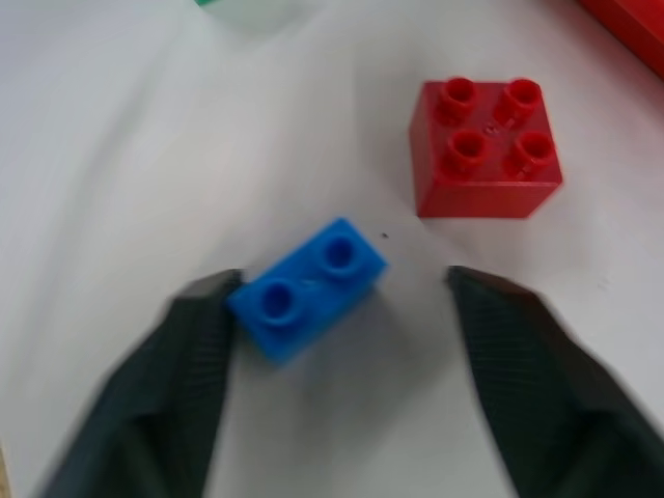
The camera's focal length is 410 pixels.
small blue block (x, y): (307,287)
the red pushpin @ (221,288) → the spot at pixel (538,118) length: red pushpin not visible
more distant of the spot at pixel (325,154) / the spot at pixel (358,406): the spot at pixel (325,154)
depth to the spot at pixel (408,270): 4 in
